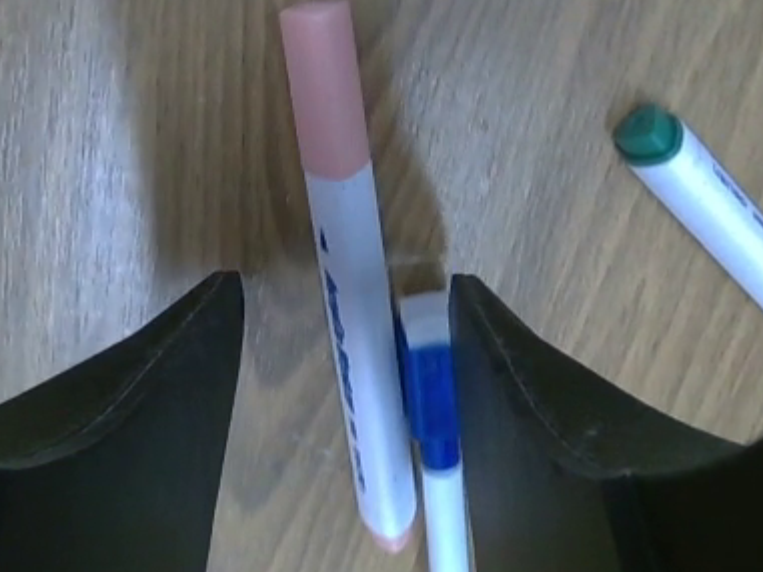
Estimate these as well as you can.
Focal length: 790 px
Check the length of the salmon-pink cap seen at 325,93. I need it in centimeters. Roughly is fine. Leave out the unit. 3
I want to know how far the blue-capped marker seen at 423,313 is from the camera. I need it in centimeters. Roughly is fine. Leave out the unit. 16
